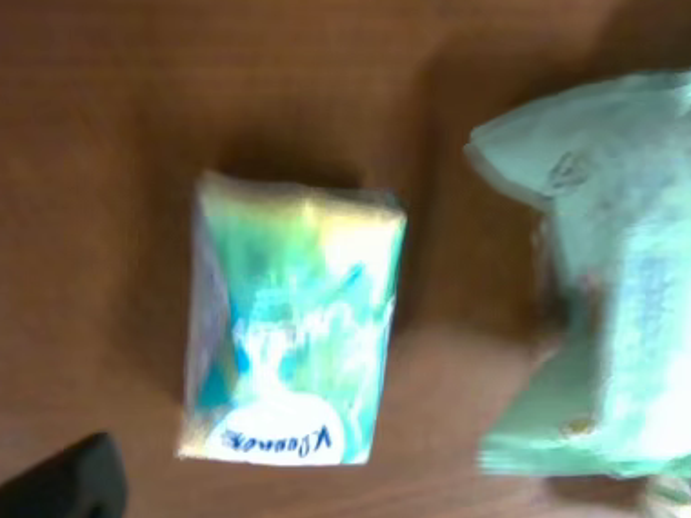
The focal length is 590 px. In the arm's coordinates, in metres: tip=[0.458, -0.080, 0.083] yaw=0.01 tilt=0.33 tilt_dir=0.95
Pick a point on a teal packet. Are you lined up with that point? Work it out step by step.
Teal packet: at (613, 153)
Going straight down, the gripper lands at: (366, 341)
Error right in the picture ≈ 0.063 m
Error up in the picture ≈ 0.048 m
Picture right, in the arm's axes = (cos(yaw), sin(yaw)) = (cos(0.01), sin(0.01)) = (1.000, 0.010)
Picture up, in the arm's axes = (-sin(yaw), cos(yaw)) = (-0.010, 1.000)
Move = error right × picture right + error up × picture up = 0.063 × (1.000, 0.010) + 0.048 × (-0.010, 1.000) = (0.063, 0.049) m
Target = tip + move = (0.458, -0.080) + (0.063, 0.049) = (0.521, -0.031) m
Length of the move = √(0.063² + 0.049²) = 0.080 m
Lined up (within 0.02 m)? 0.080 ≥ 0.02, so no
